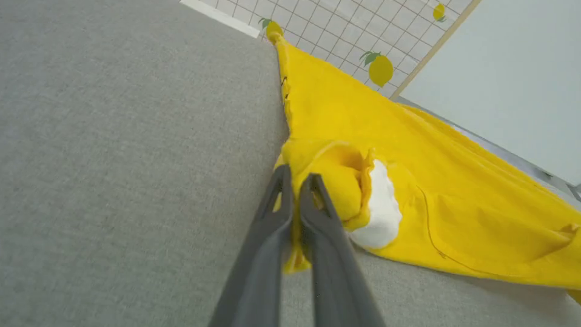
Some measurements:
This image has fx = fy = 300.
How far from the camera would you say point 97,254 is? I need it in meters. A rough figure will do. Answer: Looks like 0.14 m.
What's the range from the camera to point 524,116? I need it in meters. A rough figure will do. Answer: Around 1.17 m.
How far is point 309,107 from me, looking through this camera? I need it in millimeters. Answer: I'd estimate 287 mm.
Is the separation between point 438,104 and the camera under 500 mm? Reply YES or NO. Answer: NO.
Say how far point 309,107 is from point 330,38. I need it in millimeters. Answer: My estimate is 629 mm.
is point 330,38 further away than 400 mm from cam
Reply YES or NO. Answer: YES.
